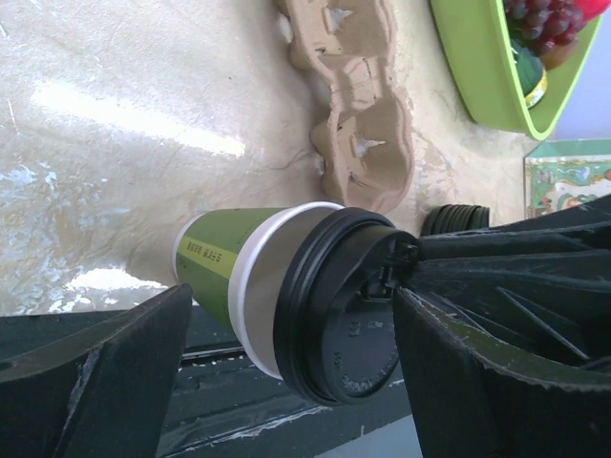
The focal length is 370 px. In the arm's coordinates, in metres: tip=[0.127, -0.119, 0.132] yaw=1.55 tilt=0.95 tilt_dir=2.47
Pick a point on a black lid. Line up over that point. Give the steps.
Black lid: at (334, 328)
Where the gripper would land: (291, 293)
Error right in the image ≈ 0.004 m
Error up in the image ≈ -0.010 m
Image right, in the arm's axes = (cos(yaw), sin(yaw)) = (cos(1.55), sin(1.55)) = (0.021, 1.000)
Image up, in the arm's axes = (-sin(yaw), cos(yaw)) = (-1.000, 0.021)
Move = error right × image right + error up × image up = 0.004 × (0.021, 1.000) + (-0.010) × (-1.000, 0.021) = (0.010, 0.004) m
Goal = tip + move = (0.127, -0.119) + (0.010, 0.004) = (0.137, -0.115) m
Distance to move = √(0.010² + 0.004²) = 0.011 m
Lined up already (within 0.02 m)? 0.011 < 0.02, so yes
